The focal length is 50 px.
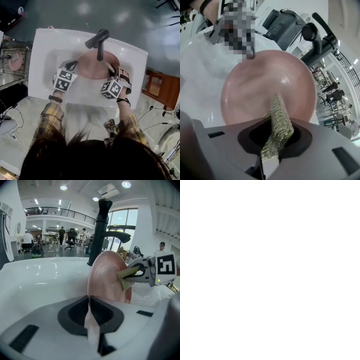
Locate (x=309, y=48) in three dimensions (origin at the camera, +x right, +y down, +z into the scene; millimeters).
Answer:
(2137, -2334, 2129)

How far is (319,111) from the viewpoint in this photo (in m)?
1.447

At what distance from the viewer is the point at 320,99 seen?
2.126 m

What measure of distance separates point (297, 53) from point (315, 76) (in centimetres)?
325.1

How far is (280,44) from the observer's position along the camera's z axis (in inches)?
34.44

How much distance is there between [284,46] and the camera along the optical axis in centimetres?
93.6

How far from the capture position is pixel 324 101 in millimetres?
1939

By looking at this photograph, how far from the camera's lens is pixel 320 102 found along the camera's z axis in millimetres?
1922

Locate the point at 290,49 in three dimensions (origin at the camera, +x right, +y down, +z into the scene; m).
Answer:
(0.450, -0.923, 1.018)

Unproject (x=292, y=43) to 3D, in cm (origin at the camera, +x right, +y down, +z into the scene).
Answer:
(44.7, -97.4, 88.0)

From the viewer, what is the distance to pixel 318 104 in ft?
5.503

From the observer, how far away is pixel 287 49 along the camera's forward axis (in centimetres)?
99.3

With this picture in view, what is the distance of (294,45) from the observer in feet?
3.099
